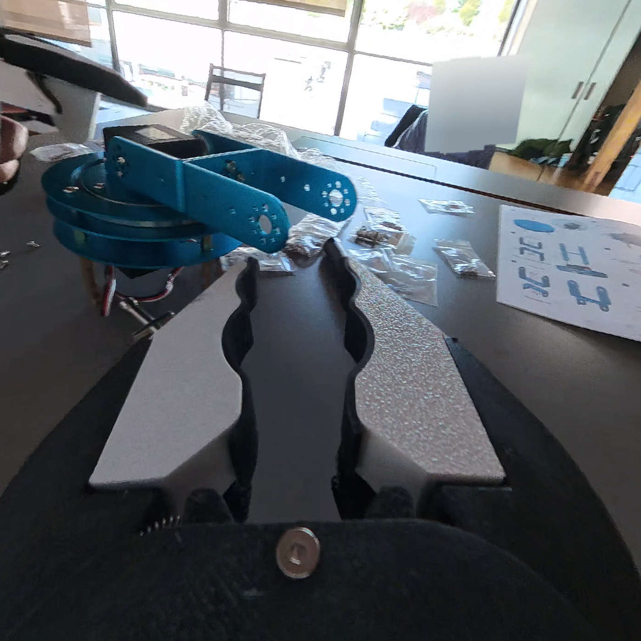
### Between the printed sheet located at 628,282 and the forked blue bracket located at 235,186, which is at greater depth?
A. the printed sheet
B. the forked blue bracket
A

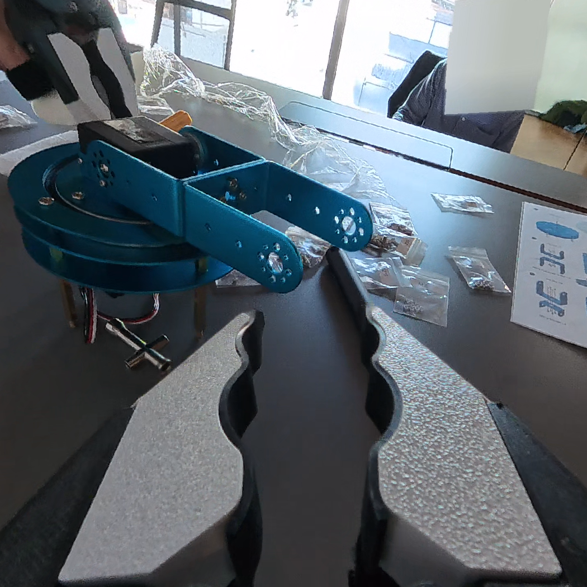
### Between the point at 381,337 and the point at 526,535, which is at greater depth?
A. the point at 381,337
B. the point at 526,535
A

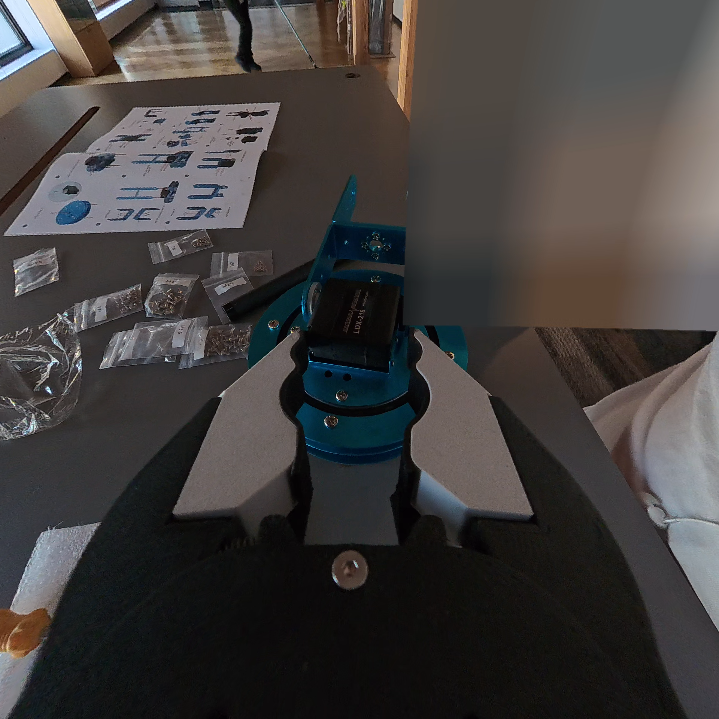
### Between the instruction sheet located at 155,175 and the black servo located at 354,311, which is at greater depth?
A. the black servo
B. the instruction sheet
B

